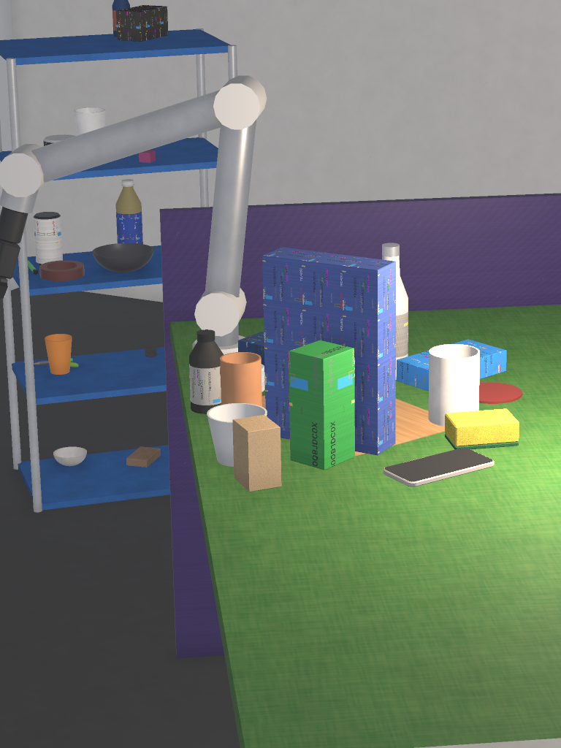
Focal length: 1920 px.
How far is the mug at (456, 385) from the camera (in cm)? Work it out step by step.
Real size ≈ 7.9 cm
Edges: (429, 385), (478, 385)
Apparent size = 478 - 429 = 49 px
Depth = focal length * real size / apparent size = 1920 * 7.9 / 49 = 309.6 cm
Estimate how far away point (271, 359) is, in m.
2.987
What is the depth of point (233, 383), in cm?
305.2
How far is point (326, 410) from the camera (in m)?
2.857
